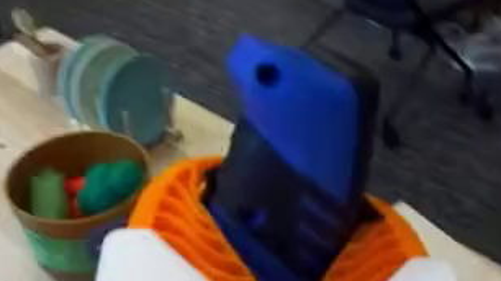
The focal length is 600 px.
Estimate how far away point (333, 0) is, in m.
3.420
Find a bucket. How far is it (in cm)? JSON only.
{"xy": [64, 239], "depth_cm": 53.6}
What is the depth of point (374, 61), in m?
2.834
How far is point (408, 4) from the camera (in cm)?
212.2
